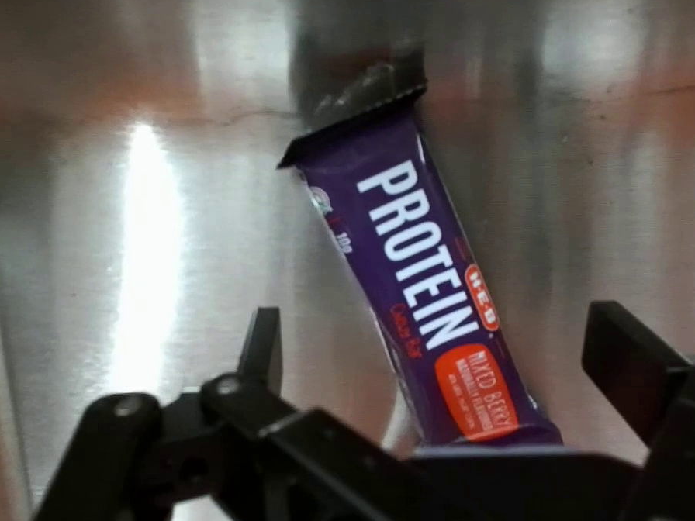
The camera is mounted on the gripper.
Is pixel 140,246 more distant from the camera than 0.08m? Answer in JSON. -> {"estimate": true}
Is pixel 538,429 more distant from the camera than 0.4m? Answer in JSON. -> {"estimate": false}
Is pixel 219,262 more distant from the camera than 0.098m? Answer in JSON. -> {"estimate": true}
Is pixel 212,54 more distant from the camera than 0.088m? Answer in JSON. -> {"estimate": true}
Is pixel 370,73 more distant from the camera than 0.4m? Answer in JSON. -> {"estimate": false}
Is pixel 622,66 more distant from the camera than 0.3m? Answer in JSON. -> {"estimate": false}
